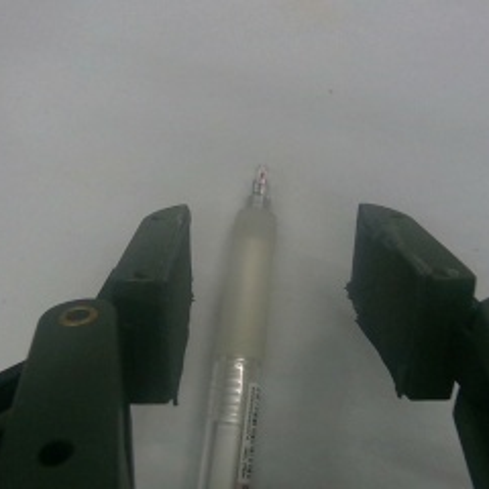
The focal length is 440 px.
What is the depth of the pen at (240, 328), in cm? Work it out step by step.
Physical size: about 1.2 cm
Opposite edges: (216, 326), (266, 332)
Apparent size = sqrt((266 - 216)^2 + (332 - 326)^2) = 50 px
Depth = focal length * physical size / apparent size = 440 * 1.2 / 50 = 10.6 cm
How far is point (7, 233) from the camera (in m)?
0.124
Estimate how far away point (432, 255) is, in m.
0.077
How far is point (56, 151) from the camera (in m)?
0.135
